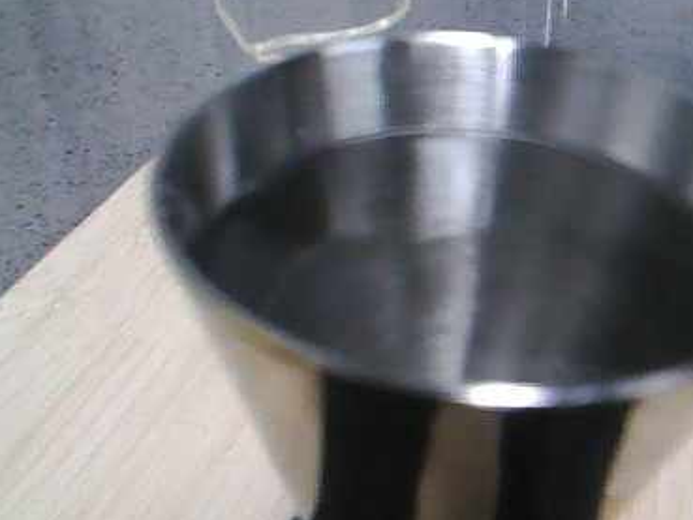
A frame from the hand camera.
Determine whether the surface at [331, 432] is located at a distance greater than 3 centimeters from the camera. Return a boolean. true
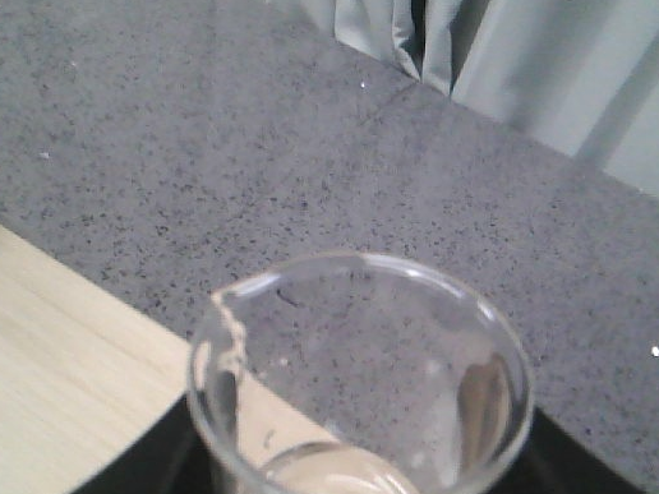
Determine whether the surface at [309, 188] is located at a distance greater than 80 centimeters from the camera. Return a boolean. false
